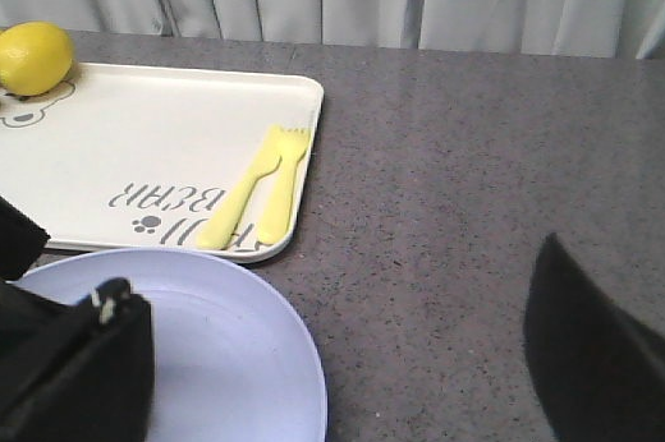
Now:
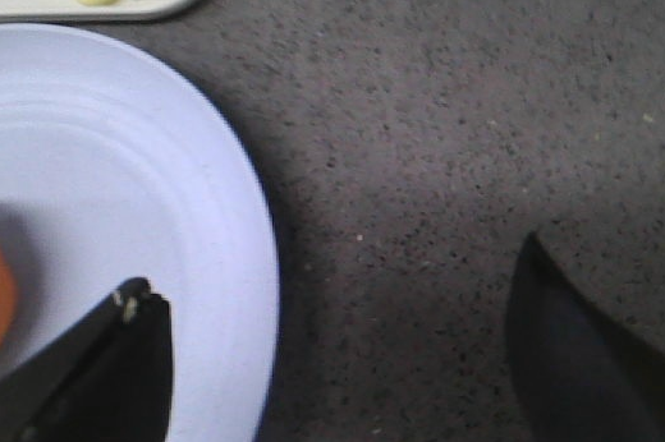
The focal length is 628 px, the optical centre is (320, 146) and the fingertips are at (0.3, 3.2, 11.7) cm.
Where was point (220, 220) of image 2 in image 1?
[283, 382]
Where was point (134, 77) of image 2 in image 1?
[232, 287]
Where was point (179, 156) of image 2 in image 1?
[257, 341]
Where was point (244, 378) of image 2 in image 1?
out of view
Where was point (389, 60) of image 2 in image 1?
[400, 306]
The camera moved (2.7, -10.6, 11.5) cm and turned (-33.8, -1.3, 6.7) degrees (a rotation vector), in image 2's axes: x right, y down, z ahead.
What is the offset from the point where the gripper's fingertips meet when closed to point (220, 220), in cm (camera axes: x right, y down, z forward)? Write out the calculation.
Same point in image 1: (283, 382)
Lens distortion: small
Corrected for the turn = (283, 382) rotated by (33.8, 1.3, -6.7) degrees = (304, 1)
Disparity in y = 1 - 220 = -219 px
Pixels from centre = 1 - 146 = -145 px
Depth = (focal length * move down - pixels from centre * move ahead) / disparity = (628 * (-10.6) - (-145) * 11.5) / (-219) = (-6656.8 - (-1667.5)) / (-219) = -4989.3 / (-219) = 22.8 cm
Right of the camera = (x - centre x) * depth / focal length = (220 - 320) * 22.8 / 628 = -3.6 cm
Down from the camera = (y - centre y) * depth / focal length = (220 - 146) * 22.8 / 628 = 2.7 cm
Offset = (right, down, depth) - fingertips = (-3.6, 2.7, 22.8) - (0.3, 3.2, 11.7) = (-3.9, -0.5, 11.1) cm
Would closing now pinch that exact spot? no
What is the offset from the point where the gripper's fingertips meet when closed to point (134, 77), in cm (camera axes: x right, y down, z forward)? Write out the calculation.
Same point in image 1: (232, 287)
Lens distortion: small
Corrected for the turn = (232, 287) rotated by (33.8, 1.3, -6.7) degrees = (238, -87)
Disparity in y = -87 - 77 = -164 px
Pixels from centre = -87 - 146 = -233 px
Depth = (focal length * move down - pixels from centre * move ahead) / disparity = (628 * (-10.6) - (-233) * 11.5) / (-164) = (-6656.8 - (-2679.5)) / (-164) = -3977.3 / (-164) = 24.3 cm
Right of the camera = (x - centre x) * depth / focal length = (134 - 320) * 24.3 / 628 = -7.2 cm
Down from the camera = (y - centre y) * depth / focal length = (77 - 146) * 24.3 / 628 = -2.7 cm
Offset = (right, down, depth) - fingertips = (-7.2, -2.7, 24.3) - (0.3, 3.2, 11.7) = (-7.5, -5.9, 12.6) cm
Would closing now pinch that exact spot? no
